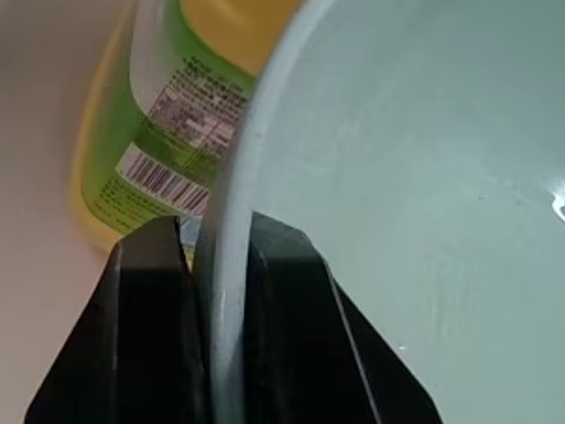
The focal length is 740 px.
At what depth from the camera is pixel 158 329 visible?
6.4 centimetres

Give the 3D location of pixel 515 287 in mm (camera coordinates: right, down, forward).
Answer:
(44, 14, 150)

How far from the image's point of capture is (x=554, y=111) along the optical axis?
15.1 cm

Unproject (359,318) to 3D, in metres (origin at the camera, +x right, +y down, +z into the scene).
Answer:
(0.007, 0.010, 0.074)

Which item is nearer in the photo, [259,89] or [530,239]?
[259,89]

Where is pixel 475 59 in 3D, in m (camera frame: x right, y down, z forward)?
(0.034, -0.027, 0.137)

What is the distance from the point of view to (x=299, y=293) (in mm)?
71

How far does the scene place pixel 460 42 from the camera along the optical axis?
0.434 ft

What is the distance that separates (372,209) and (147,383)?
0.268ft

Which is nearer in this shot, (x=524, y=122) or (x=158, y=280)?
(x=158, y=280)

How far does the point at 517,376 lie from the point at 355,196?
0.157 ft

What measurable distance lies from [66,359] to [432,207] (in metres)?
0.094

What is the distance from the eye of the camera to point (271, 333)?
0.068 metres

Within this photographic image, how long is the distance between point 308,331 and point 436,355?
78 millimetres

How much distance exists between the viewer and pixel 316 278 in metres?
0.074

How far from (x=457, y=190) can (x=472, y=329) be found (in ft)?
0.085

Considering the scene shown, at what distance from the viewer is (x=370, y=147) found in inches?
5.22

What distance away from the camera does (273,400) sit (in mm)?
64

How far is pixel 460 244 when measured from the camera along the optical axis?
0.147 meters

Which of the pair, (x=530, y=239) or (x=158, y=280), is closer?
(x=158, y=280)
